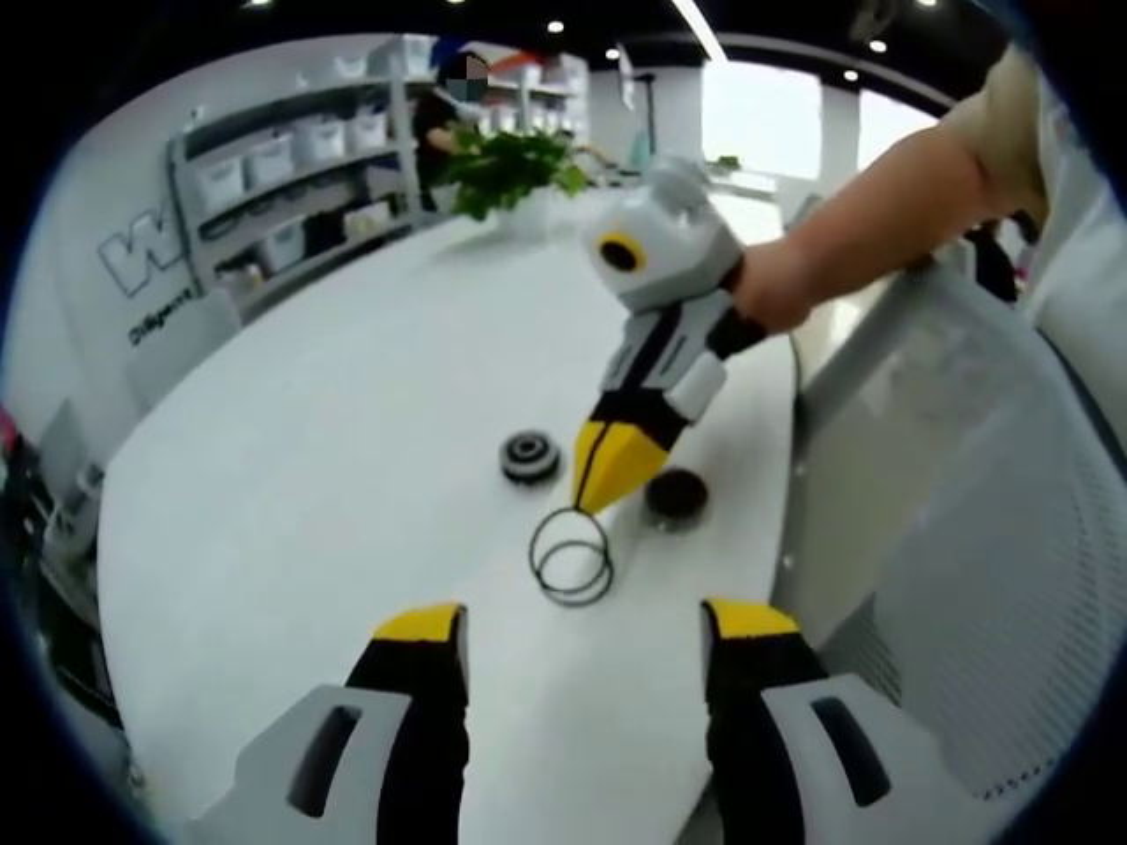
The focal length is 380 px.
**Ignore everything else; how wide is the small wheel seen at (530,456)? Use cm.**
4.2

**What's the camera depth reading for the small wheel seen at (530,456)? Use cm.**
25.7

